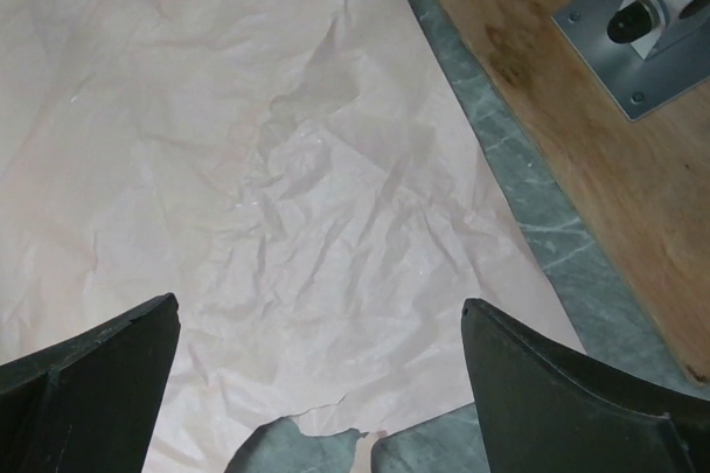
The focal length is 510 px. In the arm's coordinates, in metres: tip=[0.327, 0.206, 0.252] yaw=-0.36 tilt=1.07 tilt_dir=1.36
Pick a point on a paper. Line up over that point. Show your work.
Paper: at (139, 131)
Where the gripper would land: (414, 327)
Gap right in the image ~ -0.246 m
Gap up in the image ~ 0.179 m
Image right, in the arm's axes = (cos(yaw), sin(yaw)) = (cos(-0.36), sin(-0.36)) = (0.936, -0.352)
Image up, in the arm's axes = (-sin(yaw), cos(yaw)) = (0.352, 0.936)
Move = gap right * image right + gap up * image up = -0.246 * (0.936, -0.352) + 0.179 * (0.352, 0.936) = (-0.167, 0.254) m
Goal = tip + move = (0.327, 0.206) + (-0.167, 0.254) = (0.160, 0.460) m
Length of the move = sqrt((-0.167)**2 + 0.254**2) = 0.304 m
Already lined up (within 0.02 m)? 0.304 >= 0.02, so no
